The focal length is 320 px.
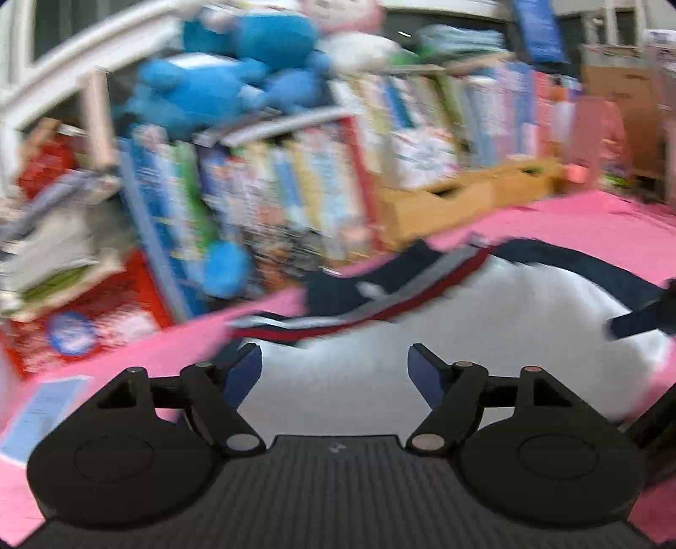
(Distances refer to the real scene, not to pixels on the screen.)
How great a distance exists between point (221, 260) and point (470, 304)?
30.7 cm

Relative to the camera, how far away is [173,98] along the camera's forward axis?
13.49 inches

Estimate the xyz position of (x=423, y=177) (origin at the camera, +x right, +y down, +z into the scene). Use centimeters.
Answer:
(13.7, -15.8, 48.2)

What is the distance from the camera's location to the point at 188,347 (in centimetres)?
36.2

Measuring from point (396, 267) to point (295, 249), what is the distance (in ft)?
0.610

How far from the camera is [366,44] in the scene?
0.450 meters

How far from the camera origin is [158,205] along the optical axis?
37.4 centimetres

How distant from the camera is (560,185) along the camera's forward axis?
0.552m

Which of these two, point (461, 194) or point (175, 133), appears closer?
point (175, 133)

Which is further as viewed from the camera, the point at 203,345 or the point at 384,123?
the point at 384,123

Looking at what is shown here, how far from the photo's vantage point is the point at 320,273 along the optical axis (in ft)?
1.166

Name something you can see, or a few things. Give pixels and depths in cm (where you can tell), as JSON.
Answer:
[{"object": "light blue card", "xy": [42, 410]}, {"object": "red crate", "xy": [80, 321], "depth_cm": 35.6}]

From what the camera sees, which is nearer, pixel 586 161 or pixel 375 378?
pixel 375 378

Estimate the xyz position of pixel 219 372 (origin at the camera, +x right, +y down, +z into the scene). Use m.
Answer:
(-0.043, 0.036, 0.107)

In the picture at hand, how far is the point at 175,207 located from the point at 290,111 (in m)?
0.220

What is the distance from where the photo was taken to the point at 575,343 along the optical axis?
0.194m

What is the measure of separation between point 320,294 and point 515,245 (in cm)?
21.6

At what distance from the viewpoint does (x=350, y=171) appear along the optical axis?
47.8 centimetres
